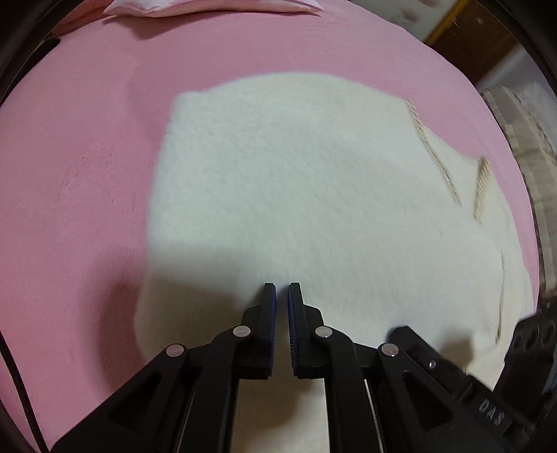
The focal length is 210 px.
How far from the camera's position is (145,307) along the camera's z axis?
0.093m

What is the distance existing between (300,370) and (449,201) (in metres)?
0.198

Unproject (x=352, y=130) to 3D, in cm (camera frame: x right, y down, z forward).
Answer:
(5.9, -8.2, 14.6)

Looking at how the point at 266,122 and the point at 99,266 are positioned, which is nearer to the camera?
the point at 99,266

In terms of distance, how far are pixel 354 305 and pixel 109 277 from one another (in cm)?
13.9

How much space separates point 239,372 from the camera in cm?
6.4

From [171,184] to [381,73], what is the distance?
0.956ft

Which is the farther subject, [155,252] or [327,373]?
[155,252]

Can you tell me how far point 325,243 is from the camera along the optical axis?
11.8 centimetres

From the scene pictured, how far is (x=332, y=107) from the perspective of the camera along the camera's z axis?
0.490ft

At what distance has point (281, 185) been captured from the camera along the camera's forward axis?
12.1 centimetres

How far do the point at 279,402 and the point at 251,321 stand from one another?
0.059 m

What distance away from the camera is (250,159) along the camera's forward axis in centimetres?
12.1

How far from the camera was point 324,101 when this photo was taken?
0.492 ft

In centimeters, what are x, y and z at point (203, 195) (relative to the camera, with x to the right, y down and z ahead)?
(-4.0, -2.2, 11.0)

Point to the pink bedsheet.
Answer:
(76, 174)

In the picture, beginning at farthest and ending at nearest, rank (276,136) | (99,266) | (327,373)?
(276,136)
(99,266)
(327,373)

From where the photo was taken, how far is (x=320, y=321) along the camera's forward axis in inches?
3.38
